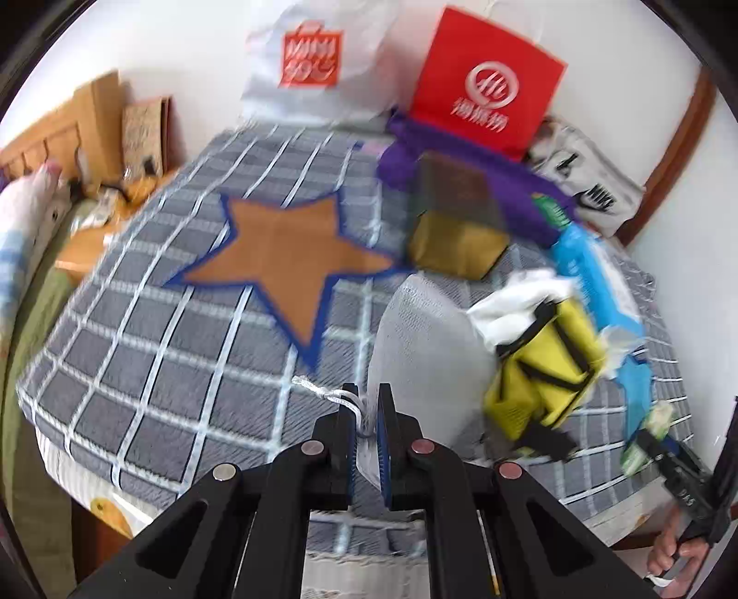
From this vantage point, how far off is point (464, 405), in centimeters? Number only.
16.9

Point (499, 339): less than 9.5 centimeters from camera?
No.

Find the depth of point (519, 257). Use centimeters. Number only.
29.0

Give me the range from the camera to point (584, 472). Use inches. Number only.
6.4

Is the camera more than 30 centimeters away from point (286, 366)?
No.

